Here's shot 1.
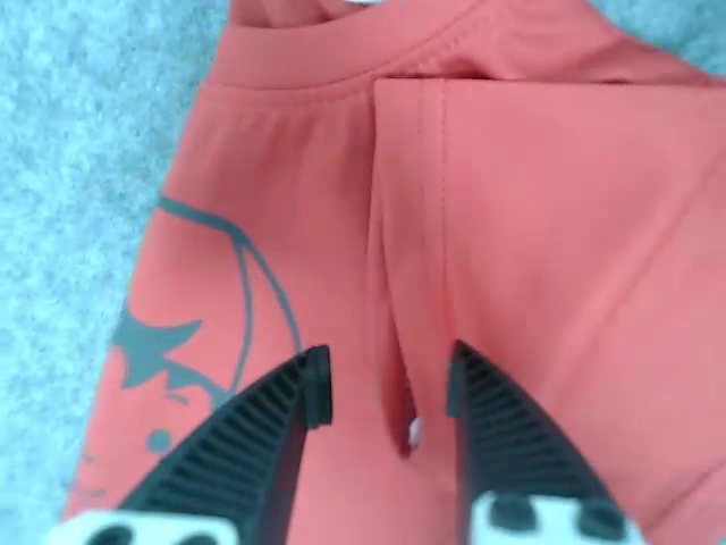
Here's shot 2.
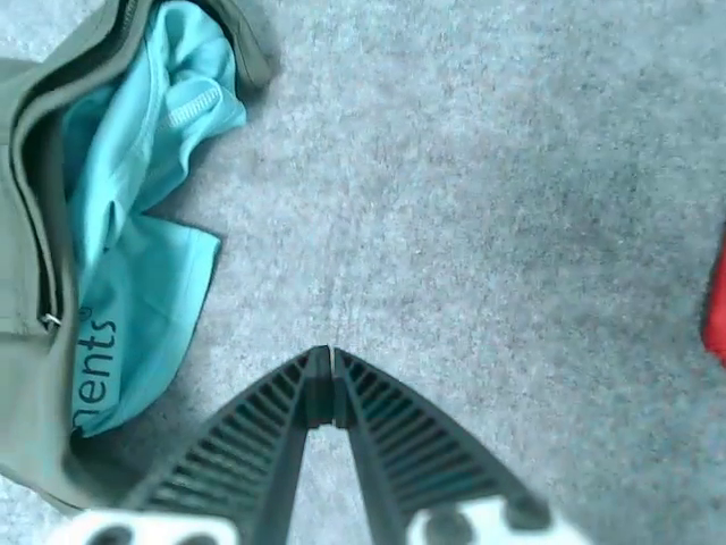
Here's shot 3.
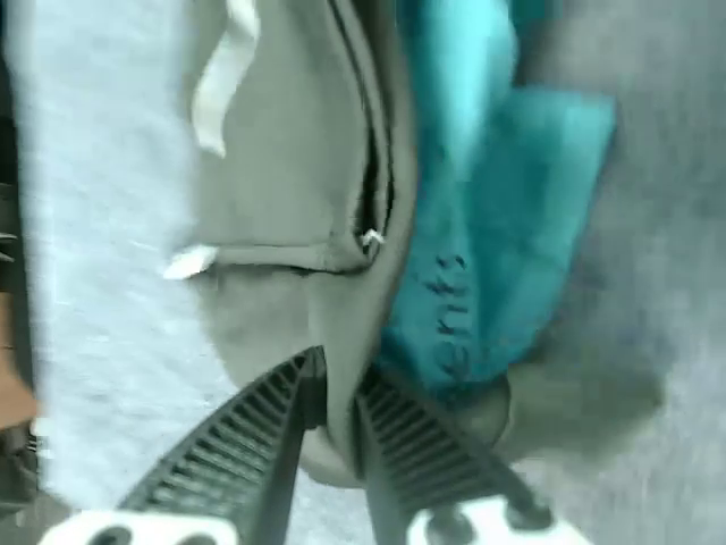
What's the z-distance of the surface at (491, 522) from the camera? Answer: The surface at (491, 522) sits about 68 millimeters away.
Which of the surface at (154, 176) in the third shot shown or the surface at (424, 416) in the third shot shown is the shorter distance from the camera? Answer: The surface at (424, 416) in the third shot shown is in front.
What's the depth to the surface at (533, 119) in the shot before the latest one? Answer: About 247 millimeters from the camera.
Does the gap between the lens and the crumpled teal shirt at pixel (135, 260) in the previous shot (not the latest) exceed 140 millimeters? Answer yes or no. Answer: Yes
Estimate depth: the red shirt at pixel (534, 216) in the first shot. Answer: Estimated at 147 millimeters.
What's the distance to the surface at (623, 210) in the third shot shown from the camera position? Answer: That's 178 millimeters.
